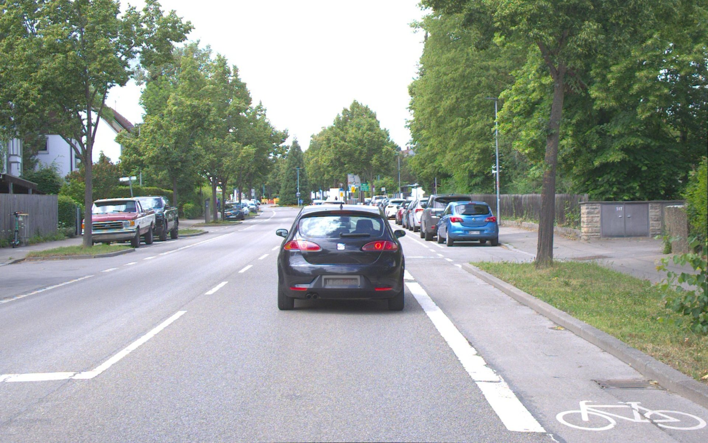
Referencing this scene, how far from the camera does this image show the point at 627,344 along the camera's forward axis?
12.6 meters

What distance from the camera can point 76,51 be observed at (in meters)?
39.7

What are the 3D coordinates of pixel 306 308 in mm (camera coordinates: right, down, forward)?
(-617, 1257, 17453)

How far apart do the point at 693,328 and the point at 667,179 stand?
92.7ft

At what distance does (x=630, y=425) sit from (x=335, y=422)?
2015mm

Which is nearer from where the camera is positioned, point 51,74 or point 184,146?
point 51,74

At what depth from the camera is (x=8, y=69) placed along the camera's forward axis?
3922cm

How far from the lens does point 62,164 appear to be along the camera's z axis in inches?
2519

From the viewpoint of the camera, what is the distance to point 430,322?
1583cm

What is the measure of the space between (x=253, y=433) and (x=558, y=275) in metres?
16.2

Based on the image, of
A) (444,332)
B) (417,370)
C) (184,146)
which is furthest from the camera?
(184,146)

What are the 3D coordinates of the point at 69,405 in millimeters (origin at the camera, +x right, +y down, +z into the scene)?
(-2091, 1389, 9362)

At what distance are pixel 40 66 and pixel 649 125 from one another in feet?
62.2

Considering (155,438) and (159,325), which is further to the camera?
(159,325)

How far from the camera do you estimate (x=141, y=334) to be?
14.3 meters

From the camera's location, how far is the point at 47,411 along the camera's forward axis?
29.6 feet

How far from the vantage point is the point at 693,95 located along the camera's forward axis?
38968 millimetres

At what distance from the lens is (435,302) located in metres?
18.9

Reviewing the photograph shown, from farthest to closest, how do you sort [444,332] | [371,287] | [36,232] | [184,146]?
[184,146] > [36,232] > [371,287] > [444,332]

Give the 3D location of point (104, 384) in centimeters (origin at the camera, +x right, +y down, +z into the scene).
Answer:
(-202, 136, 1033)

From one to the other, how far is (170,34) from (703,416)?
34.2m

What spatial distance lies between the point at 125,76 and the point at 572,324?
26863 mm

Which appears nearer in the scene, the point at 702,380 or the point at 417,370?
the point at 702,380
